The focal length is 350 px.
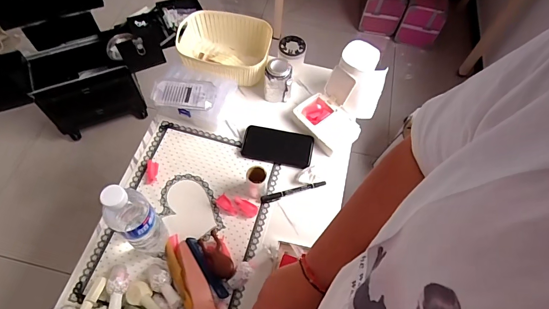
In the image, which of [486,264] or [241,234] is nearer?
[486,264]

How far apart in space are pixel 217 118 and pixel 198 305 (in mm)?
392

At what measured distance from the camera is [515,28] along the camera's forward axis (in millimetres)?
1545

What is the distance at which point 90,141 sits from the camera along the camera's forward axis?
1.591 metres

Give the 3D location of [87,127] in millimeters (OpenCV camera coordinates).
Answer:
(-824, -118, 1542)

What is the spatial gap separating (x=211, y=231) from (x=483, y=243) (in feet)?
1.729

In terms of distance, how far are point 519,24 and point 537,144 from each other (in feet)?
5.577

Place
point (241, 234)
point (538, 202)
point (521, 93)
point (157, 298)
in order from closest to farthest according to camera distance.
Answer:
point (538, 202) → point (521, 93) → point (157, 298) → point (241, 234)

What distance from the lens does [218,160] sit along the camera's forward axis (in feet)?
2.452

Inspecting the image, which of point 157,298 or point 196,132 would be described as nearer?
point 157,298

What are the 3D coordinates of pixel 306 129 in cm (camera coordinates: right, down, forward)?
(6.9, -5.5, 76.2)

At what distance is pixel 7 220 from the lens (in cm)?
141.9

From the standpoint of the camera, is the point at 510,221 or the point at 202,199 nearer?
the point at 510,221

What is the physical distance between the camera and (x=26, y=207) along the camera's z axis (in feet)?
4.813

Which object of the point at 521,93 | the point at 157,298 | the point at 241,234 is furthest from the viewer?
the point at 241,234

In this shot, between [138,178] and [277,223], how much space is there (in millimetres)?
299

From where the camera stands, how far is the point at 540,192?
0.201 metres

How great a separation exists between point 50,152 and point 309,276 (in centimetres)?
145.8

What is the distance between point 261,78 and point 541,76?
629mm

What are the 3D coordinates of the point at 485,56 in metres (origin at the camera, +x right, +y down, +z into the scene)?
(1.045, -0.486, 1.719)

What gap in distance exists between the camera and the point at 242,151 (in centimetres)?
75.8

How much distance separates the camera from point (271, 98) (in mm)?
817

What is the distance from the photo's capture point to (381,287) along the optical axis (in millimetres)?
295
